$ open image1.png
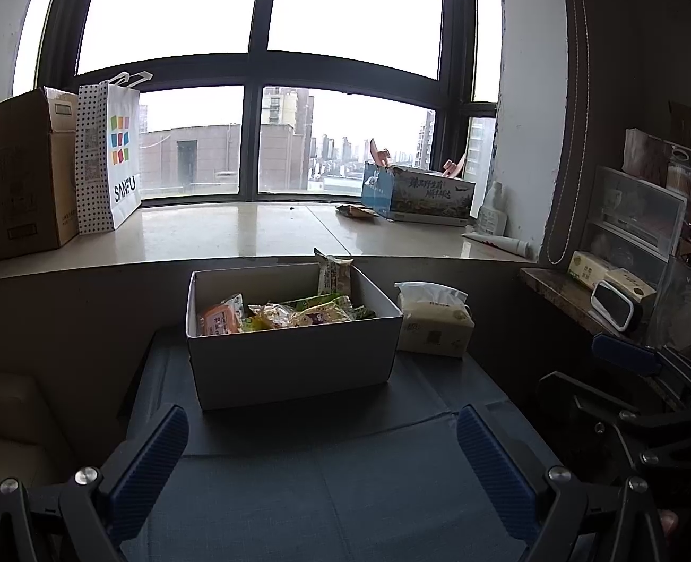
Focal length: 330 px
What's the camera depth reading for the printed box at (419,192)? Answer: 0.946 metres.
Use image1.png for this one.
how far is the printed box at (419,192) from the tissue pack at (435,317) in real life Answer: 0.523 metres.
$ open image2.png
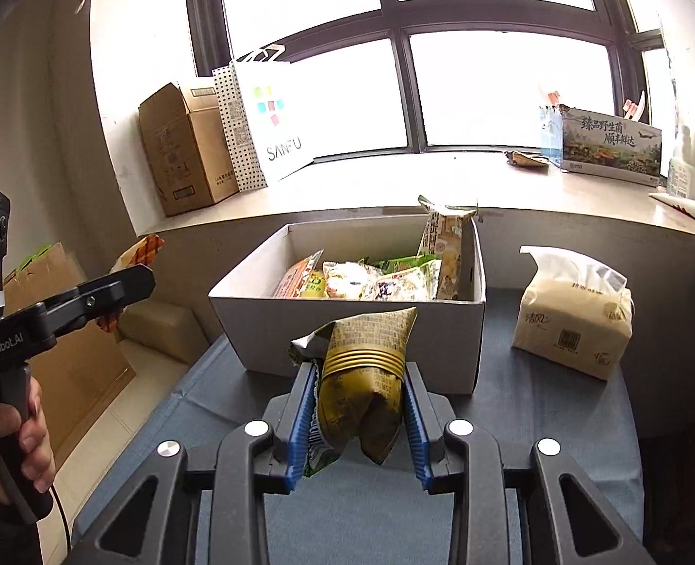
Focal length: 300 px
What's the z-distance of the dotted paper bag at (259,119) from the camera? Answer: 0.743 metres.
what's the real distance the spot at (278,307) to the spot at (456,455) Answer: 0.238 metres.
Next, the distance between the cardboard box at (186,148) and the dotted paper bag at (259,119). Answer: 0.224 metres.
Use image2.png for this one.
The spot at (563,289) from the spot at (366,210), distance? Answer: 0.299 metres.
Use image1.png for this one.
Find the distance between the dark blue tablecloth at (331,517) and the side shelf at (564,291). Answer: 0.699 metres.
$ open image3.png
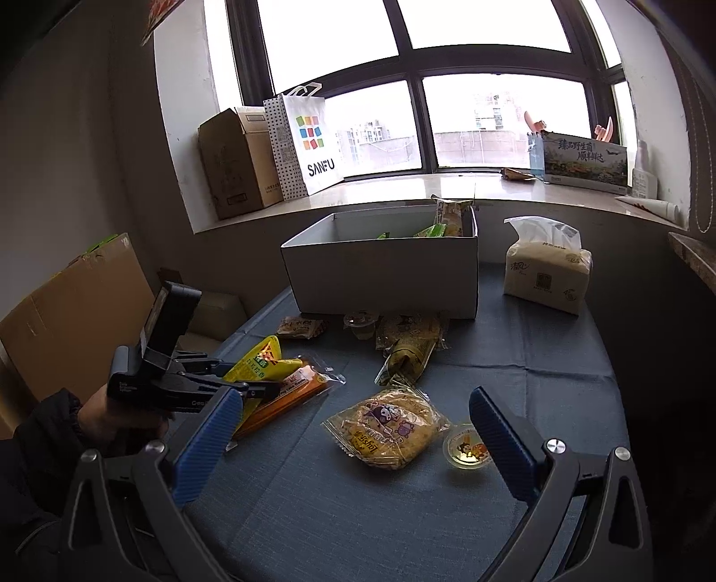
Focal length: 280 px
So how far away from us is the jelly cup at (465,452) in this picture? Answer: 0.190 metres.
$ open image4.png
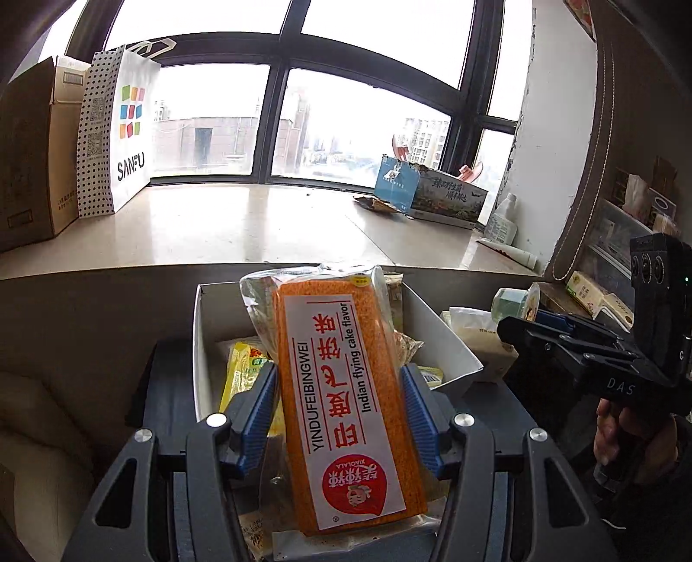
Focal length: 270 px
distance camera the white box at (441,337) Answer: 0.323 metres.
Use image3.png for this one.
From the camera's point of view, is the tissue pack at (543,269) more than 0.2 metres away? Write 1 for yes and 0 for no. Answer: 1
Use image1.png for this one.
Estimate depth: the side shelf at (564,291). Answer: 0.657 metres.
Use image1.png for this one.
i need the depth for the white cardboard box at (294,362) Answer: 0.408 metres.
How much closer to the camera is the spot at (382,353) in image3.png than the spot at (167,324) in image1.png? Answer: 0.219 metres.
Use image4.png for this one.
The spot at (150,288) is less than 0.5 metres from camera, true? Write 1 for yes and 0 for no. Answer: 1
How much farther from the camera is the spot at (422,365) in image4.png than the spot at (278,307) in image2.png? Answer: 0.069 metres.
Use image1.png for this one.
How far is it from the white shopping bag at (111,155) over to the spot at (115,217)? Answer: 0.173 metres.
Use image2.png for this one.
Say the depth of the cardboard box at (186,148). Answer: 0.679 metres.
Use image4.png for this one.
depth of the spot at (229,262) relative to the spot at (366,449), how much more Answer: 0.230 metres.
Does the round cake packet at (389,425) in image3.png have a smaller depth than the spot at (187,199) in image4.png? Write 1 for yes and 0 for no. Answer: 1
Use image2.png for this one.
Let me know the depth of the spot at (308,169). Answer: 0.910 metres.
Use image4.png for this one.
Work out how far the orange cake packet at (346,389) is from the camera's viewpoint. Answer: 0.106 metres.
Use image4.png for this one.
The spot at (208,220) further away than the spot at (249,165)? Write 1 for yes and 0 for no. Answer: 0
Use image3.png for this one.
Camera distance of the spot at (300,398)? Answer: 0.289 metres.
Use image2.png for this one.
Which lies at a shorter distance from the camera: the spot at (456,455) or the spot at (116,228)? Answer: The spot at (456,455).
